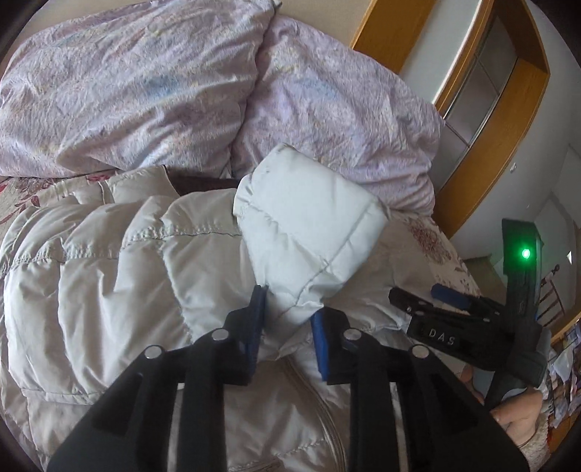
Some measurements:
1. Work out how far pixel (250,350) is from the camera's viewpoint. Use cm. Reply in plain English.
Pixel (250,350) is at a depth of 6.9 centimeters.
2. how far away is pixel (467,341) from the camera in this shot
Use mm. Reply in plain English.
Along the camera's viewing axis, pixel (467,341) is 103 millimeters out.
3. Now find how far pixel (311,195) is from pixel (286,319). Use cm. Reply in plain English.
Pixel (311,195) lies at a distance from pixel (286,319) of about 6.3 centimeters.
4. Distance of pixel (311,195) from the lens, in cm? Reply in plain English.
Along the camera's viewing axis, pixel (311,195) is 11.0 centimeters out.
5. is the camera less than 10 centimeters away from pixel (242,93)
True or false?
false
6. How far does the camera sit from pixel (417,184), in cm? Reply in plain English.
In camera coordinates, pixel (417,184) has a depth of 48.9 centimeters.
